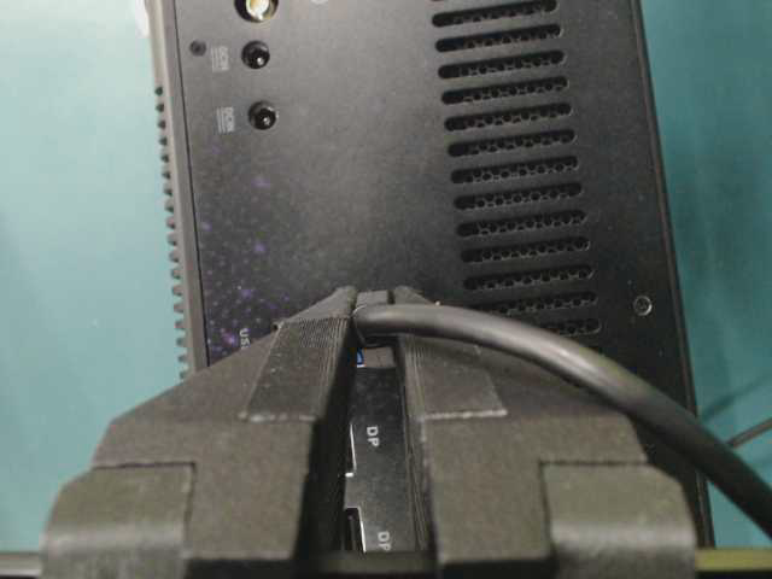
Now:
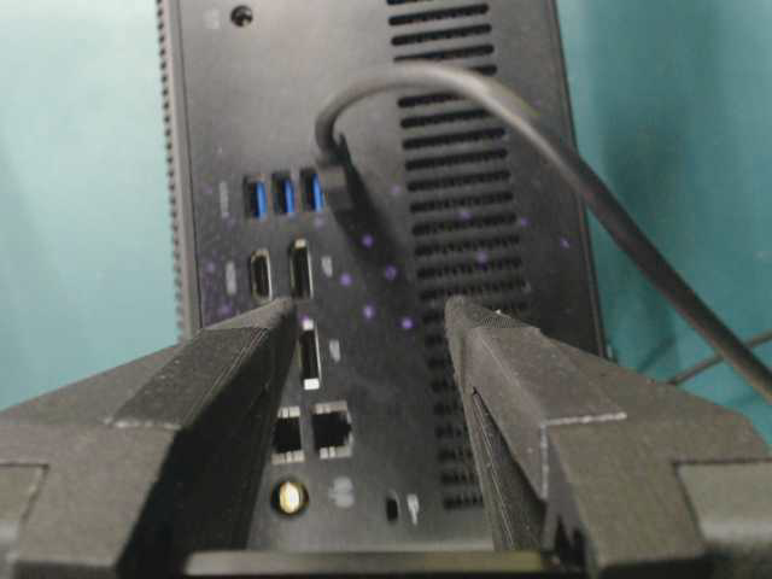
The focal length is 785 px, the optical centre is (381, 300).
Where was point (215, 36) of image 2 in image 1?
[229, 142]
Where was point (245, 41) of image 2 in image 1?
[267, 148]
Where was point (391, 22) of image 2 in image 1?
[448, 125]
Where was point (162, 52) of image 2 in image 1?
[164, 158]
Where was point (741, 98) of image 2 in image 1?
out of view
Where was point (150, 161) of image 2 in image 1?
[149, 192]
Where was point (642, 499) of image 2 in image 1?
on the gripper
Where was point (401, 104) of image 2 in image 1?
[460, 228]
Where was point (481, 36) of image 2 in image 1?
[561, 146]
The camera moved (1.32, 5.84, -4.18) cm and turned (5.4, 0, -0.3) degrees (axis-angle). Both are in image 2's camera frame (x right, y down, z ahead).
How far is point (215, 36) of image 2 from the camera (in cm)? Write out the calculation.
Match in image 1: (229, 142)
Lens distortion: small
Corrected for the turn = (229, 142) rotated by (-5.4, 0, 0.3) degrees = (232, 217)
Disparity in y = 217 - 36 = 181 px
Pixels from centre = 217 - 300 = -83 px
Depth = (focal length * move down - pixels from centre * move ahead) / disparity = (785 * 5.84 - (-83) * (-4.18)) / 181 = (4584.4 - 346.94) / 181 = 4237.46 / 181 = 23.4 cm
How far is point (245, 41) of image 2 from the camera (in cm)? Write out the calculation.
Match in image 1: (267, 148)
Lens distortion: small
Corrected for the turn = (267, 148) rotated by (-5.4, 0, 0.3) degrees = (269, 223)
Disparity in y = 223 - 41 = 182 px
Pixels from centre = 223 - 300 = -77 px
Depth = (focal length * move down - pixels from centre * move ahead) / disparity = (785 * 5.84 - (-77) * (-4.18)) / 182 = (4584.4 - 321.86) / 182 = 4262.54 / 182 = 23.4 cm
